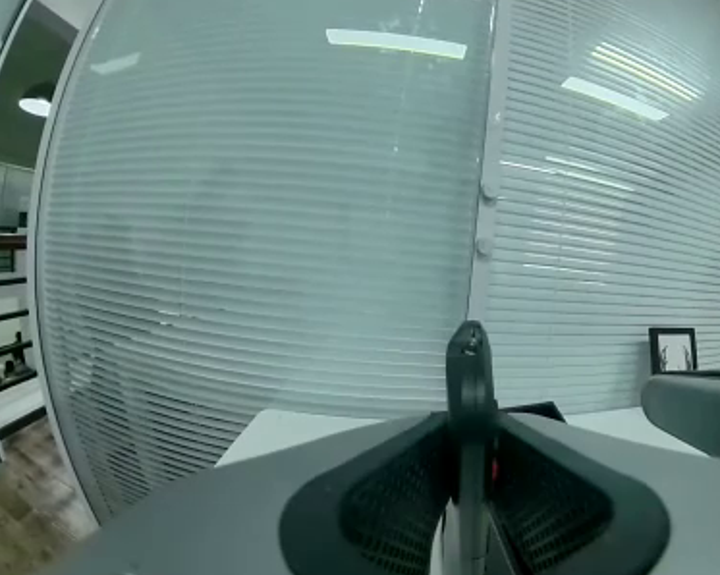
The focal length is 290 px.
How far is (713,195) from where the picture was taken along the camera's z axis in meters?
0.352

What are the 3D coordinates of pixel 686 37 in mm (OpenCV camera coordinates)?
(836, -728, 294)

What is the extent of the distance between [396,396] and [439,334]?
0.142m

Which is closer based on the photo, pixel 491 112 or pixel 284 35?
pixel 491 112

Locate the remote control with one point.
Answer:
(466,410)

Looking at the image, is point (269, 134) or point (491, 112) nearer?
point (491, 112)

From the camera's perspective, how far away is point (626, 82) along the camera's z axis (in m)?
0.372

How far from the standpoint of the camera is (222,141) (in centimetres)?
53.8

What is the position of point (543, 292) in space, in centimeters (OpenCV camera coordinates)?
(33.5, 1.4, 46.6)

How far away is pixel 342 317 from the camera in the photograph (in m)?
0.533

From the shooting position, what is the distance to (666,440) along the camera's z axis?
1.032ft

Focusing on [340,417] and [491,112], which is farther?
[340,417]

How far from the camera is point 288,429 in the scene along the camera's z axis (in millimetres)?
494

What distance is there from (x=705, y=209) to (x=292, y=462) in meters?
0.917

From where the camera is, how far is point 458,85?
1.467ft

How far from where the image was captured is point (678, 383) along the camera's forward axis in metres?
0.086

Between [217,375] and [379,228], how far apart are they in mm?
430

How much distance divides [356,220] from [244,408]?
0.427 m
